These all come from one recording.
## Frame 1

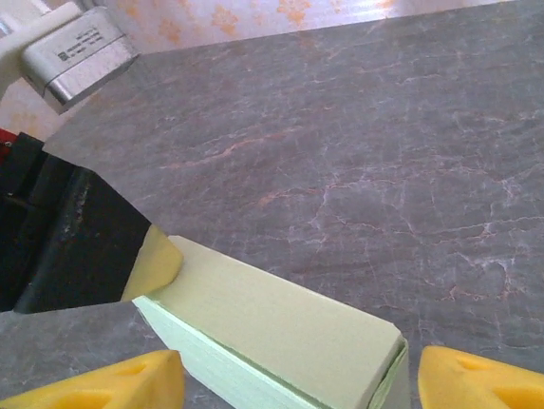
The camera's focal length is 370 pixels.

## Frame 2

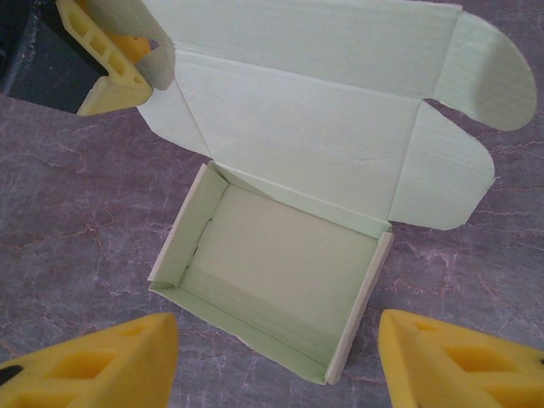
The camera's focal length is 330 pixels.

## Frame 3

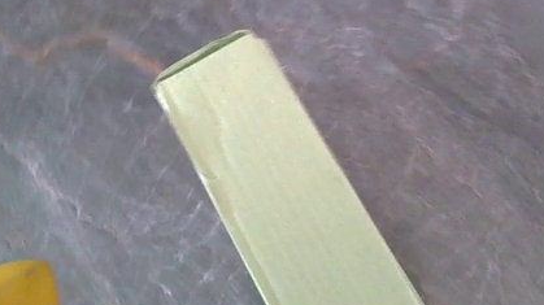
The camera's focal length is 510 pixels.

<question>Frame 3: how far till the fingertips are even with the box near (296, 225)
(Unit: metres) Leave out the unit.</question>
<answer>0.059</answer>
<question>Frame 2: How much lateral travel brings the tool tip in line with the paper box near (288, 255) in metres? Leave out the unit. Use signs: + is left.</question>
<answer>-0.010</answer>
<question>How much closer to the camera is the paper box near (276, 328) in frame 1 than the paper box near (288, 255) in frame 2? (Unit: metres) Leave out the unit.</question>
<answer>0.114</answer>
